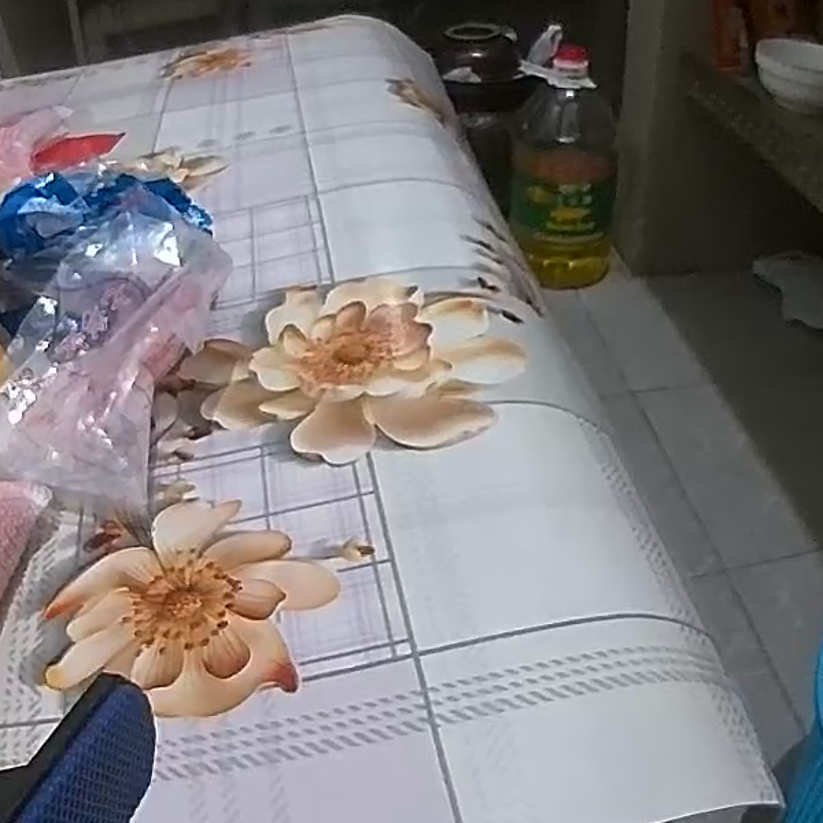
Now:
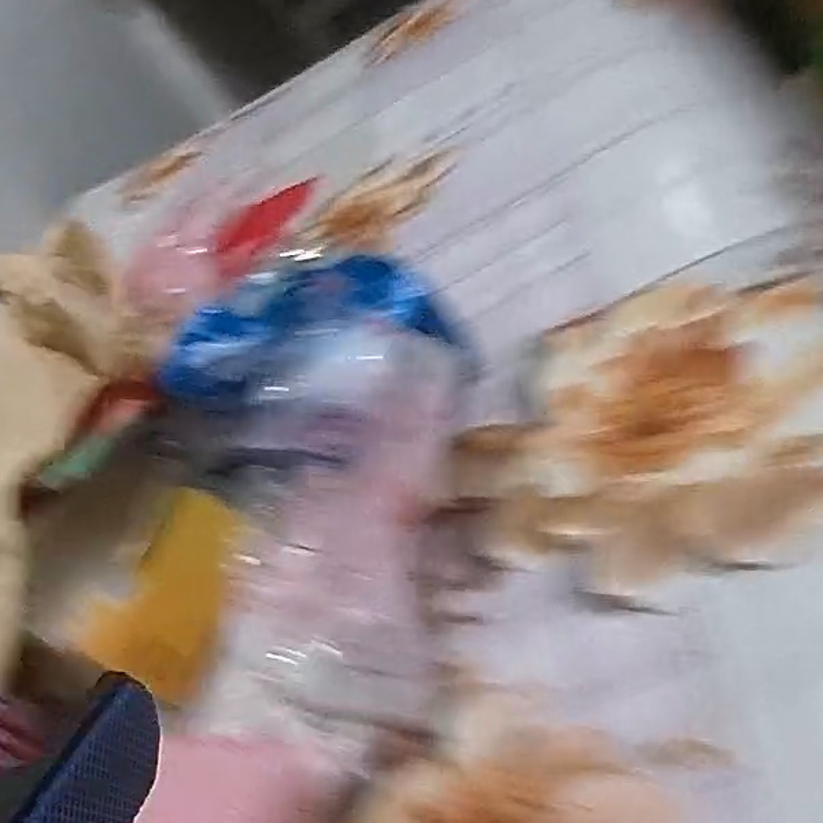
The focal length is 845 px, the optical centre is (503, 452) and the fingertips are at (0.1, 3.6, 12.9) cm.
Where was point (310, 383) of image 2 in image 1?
[110, 252]
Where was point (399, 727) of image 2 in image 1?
[112, 514]
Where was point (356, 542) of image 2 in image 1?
[106, 382]
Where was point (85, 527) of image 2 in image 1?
out of view
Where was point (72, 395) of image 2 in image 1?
out of view
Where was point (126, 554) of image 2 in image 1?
out of view
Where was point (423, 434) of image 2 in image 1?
[194, 309]
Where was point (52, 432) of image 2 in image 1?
out of view
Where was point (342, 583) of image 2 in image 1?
[94, 402]
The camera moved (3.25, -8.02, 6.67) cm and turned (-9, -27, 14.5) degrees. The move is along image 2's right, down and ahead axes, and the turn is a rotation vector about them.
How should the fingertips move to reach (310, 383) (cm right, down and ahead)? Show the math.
In image 1: (110, 252)
Lens distortion: significant, but it mostly cancels in the depth
Corrected for the turn = (110, 252) rotated by (9, 27, -14.5) degrees = (473, 186)
Shift in y = 186 - 383 = -197 px
Pixels from centre = 186 - 452 = -266 px
Depth = (focal length × move down - pixels from centre × move ahead) / shift = (845 × (-8.02) - (-266) × 6.67) / (-197) = (-6776.9 - (-1774.22)) / (-197) = -5002.68 / (-197) = 25.4 cm
Right of the camera = (x - centre x) × depth / focal length = (310 - 503) × 25.4 / 845 = -5.8 cm
Down from the camera = (y - centre y) × depth / focal length = (383 - 452) × 25.4 / 845 = -2.1 cm
Offset = (right, down, depth) - fingertips = (-5.8, -2.1, 25.4) - (0.1, 3.6, 12.9) = (-5.9, -5.7, 12.5) cm
Would the fingertips close on that exact spot? no
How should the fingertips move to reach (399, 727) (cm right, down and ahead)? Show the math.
In image 1: (112, 514)
Lens distortion: significant, but it mostly cancels in the depth
Corrected for the turn = (112, 514) rotated by (9, 27, -14.5) degrees = (541, 419)
Shift in y = 419 - 727 = -308 px
Pixels from centre = 419 - 452 = -33 px
Depth = (focal length × move down - pixels from centre × move ahead) / shift = (845 × (-8.02) - (-33) × 6.67) / (-308) = (-6776.9 - (-220.11)) / (-308) = -6556.79 / (-308) = 21.3 cm
Right of the camera ≈ -2.7 cm
Down from the camera ≈ 7.2 cm
Offset = (right, down, depth) - fingertips = (-2.7, 7.2, 21.3) - (0.1, 3.6, 12.9) = (-2.8, 3.6, 8.4) cm
Would the fingertips close on that exact spot? no
